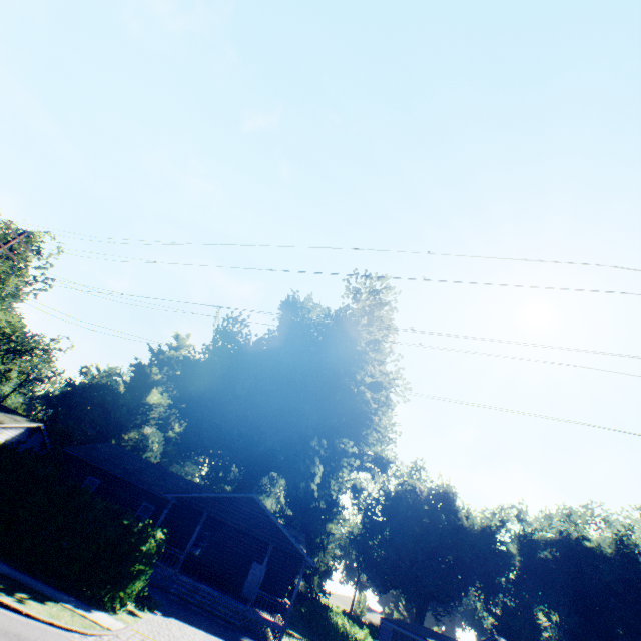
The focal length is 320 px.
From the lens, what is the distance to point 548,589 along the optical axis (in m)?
36.9

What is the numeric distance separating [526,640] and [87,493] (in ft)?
253

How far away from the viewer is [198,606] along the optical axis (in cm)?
1938

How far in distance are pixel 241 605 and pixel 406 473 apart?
39.1 meters

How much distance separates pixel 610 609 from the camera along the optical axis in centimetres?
3316

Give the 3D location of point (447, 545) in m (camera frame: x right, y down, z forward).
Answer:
(18.49, 32.82, 46.78)

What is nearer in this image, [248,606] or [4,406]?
[248,606]

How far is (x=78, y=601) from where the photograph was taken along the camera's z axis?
11.5 metres

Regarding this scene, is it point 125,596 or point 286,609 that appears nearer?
point 125,596

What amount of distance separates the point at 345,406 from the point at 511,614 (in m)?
58.1

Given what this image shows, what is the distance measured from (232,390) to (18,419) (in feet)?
68.2

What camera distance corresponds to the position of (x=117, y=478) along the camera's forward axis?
26.4 meters

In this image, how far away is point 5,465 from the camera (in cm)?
1348

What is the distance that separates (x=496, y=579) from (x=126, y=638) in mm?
50744

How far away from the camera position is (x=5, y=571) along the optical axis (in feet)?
36.5

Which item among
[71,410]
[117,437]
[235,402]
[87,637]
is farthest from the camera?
[71,410]

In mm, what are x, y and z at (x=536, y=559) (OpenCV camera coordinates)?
(24538, 27157, 36438)

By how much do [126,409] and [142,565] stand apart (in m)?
31.8

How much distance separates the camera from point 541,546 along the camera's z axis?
119 ft

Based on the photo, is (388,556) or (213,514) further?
(388,556)

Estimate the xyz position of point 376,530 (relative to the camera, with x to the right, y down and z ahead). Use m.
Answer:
(8.63, 32.57, 49.75)

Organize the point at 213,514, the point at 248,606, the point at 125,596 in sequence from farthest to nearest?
the point at 213,514, the point at 248,606, the point at 125,596

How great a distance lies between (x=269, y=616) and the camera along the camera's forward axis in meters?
19.7
